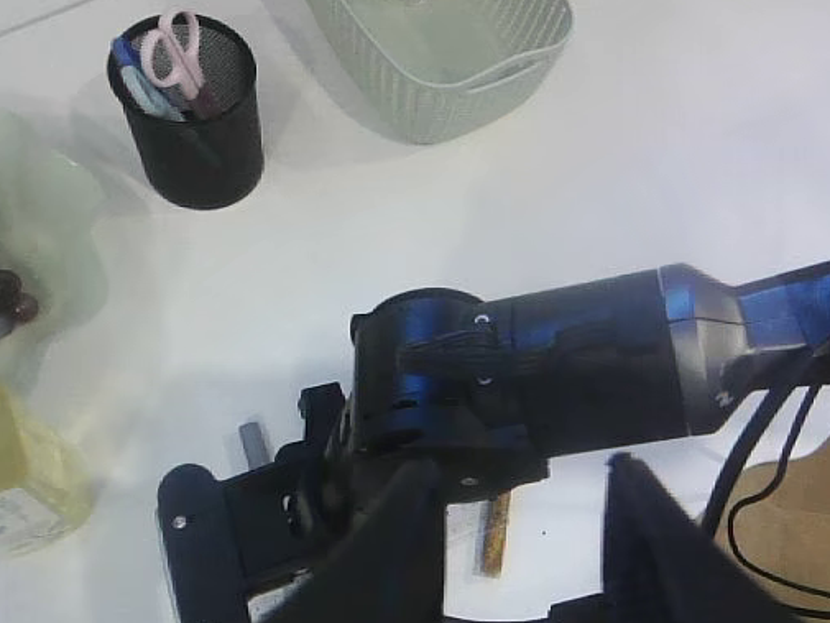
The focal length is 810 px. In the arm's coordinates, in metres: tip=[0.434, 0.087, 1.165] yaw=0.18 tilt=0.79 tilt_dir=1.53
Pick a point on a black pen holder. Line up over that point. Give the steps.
Black pen holder: pixel (188, 124)
Spot straight below the gripper: (369, 614)
Offset right in the picture ~ -0.132 m
Offset up in the picture ~ 0.264 m
Picture right, in the arm's axes = (cos(yaw), sin(yaw)) = (cos(0.18), sin(0.18)) = (0.984, 0.179)
Picture up, in the arm's axes = (-sin(yaw), cos(yaw)) = (-0.179, 0.984)
Move = offset right * picture right + offset up * picture up = -0.132 * (0.984, 0.179) + 0.264 * (-0.179, 0.984) = (-0.177, 0.236) m
Goal = tip + move = (0.434, 0.087) + (-0.177, 0.236) = (0.257, 0.323) m
Length of the move = sqrt((-0.177)**2 + 0.236**2) = 0.295 m
Already lined up (within 0.02 m)? 0.295 >= 0.02, so no
